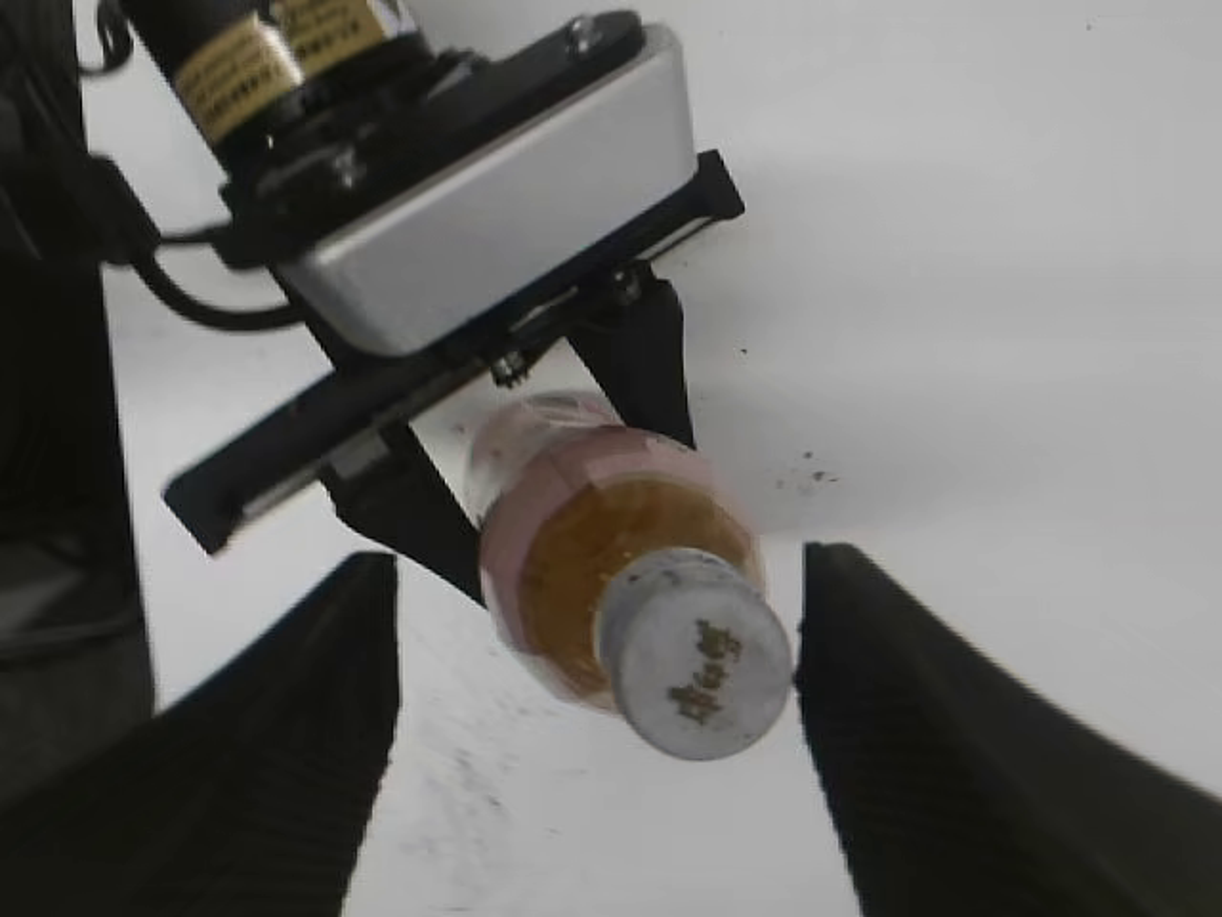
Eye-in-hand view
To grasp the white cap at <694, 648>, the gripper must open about 0.03 meters.
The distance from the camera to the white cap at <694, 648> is 0.15 meters.
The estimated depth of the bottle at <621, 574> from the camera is 0.16 meters.
